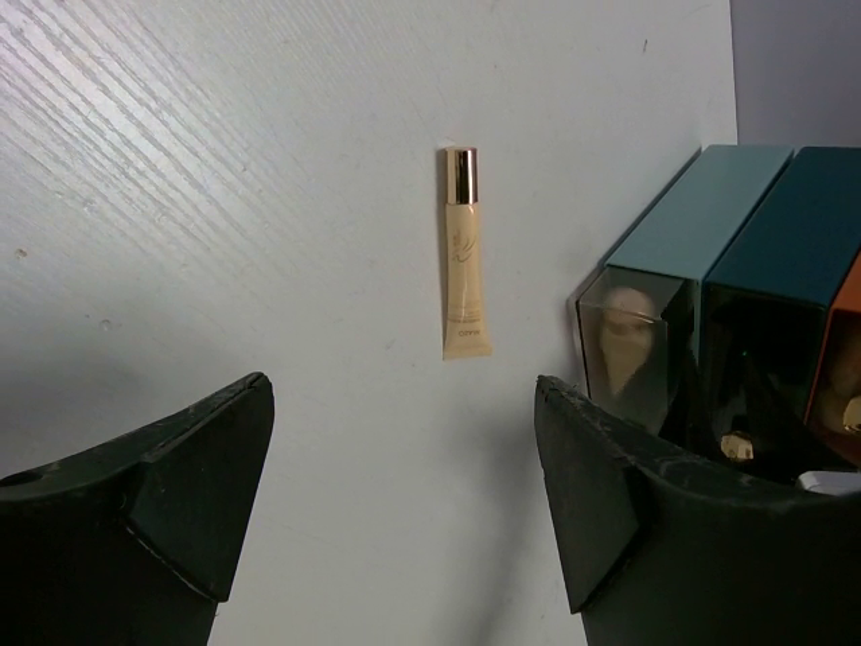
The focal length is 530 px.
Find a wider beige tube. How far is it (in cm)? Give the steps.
Pixel: (467, 339)
Edge pixels: (468, 148), (468, 357)
Size in pixels = 357 − 148 = 209 px
Physical size ≈ 12.4 cm
Distance = focal length × physical size / size in pixels = 530 × 12.4 / 209 = 31.4 cm
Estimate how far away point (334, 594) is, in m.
0.311
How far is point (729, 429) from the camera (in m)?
0.451
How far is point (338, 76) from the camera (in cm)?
23.0
